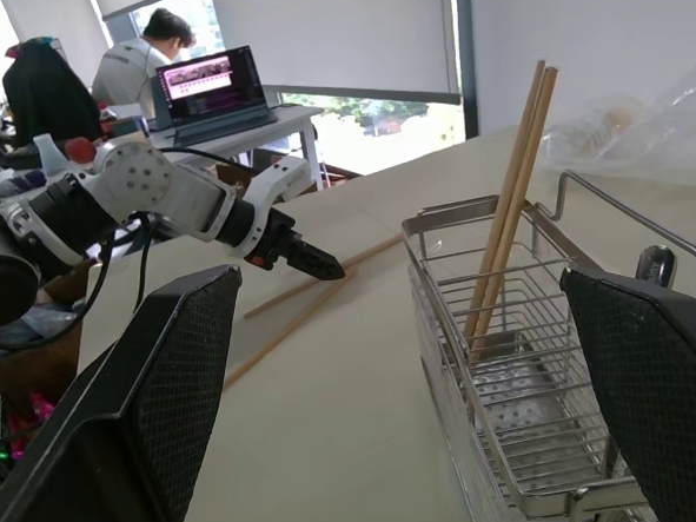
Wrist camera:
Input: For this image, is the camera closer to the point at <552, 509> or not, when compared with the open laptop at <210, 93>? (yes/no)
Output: Yes.
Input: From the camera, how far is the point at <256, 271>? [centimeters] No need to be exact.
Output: 57 cm.
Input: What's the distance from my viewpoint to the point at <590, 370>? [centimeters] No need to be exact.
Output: 9 cm.
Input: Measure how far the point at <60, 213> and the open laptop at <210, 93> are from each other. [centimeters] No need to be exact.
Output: 128 cm.
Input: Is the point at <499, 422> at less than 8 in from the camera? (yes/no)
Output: No.
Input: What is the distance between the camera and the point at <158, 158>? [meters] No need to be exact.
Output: 0.37 m.
